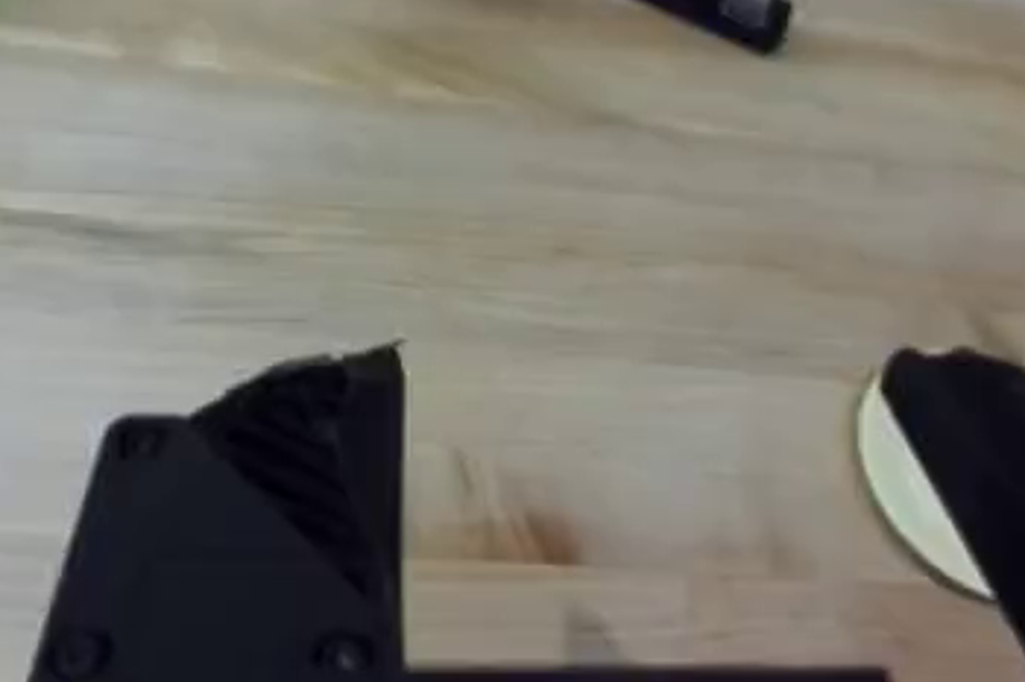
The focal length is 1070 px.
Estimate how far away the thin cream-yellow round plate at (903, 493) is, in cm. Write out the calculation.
Real span ≈ 7.9 cm
Edges: (859, 406), (950, 580)
Span in pixels = √((950 − 859)² + (580 − 406)²) = 196 px
Depth = focal length × real span / span in pixels = 1070 × 7.9 / 196 = 43.1 cm
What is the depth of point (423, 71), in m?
0.530
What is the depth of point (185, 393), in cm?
41.3
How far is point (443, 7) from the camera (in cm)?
55.8
